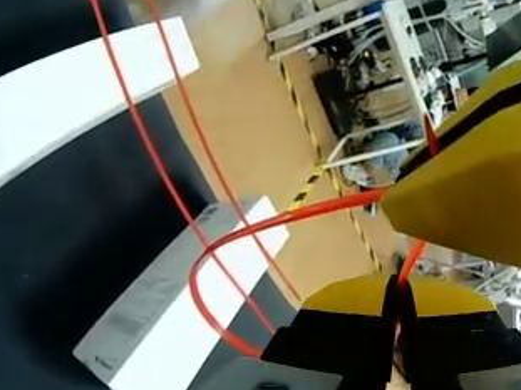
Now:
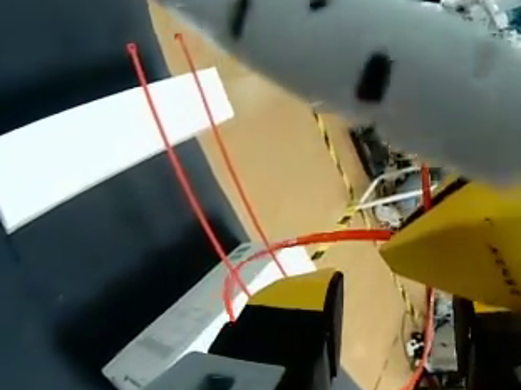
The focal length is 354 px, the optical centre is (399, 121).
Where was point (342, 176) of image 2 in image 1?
[310, 135]
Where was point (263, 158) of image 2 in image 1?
[231, 117]
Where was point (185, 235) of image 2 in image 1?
[149, 198]
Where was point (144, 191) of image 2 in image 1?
[107, 153]
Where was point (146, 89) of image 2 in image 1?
[107, 40]
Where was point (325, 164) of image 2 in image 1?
[293, 122]
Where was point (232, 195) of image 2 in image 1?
[199, 156]
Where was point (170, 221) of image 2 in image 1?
[133, 185]
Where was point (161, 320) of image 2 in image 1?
[128, 293]
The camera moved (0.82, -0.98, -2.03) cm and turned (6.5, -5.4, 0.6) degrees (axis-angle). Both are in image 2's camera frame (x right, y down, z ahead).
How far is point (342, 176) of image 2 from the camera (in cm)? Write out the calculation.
In image 1: (310, 135)
Lens distortion: small
Corrected for the turn = (310, 135) rotated by (-6.5, 5.4, -0.6) degrees = (344, 176)
Parallax in x = 344 - 342 = 2 px, too small to triangulate
Depth: about 216.5 cm
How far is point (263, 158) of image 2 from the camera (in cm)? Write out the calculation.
In image 1: (231, 117)
Lens distortion: too large to triangulate
Depth: about 157.6 cm
